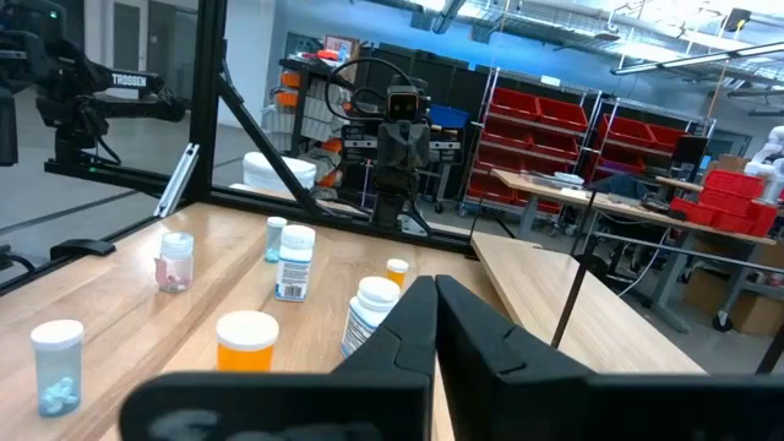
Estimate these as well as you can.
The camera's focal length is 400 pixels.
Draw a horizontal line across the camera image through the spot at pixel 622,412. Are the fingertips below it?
No.
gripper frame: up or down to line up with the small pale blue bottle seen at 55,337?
Down.
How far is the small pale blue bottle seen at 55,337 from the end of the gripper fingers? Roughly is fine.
Roughly 11 inches.
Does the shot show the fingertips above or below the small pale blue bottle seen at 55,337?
Above.
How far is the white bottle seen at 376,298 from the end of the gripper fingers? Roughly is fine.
Roughly 10 inches.
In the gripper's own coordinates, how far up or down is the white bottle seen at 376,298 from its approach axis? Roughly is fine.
Down 5 inches.
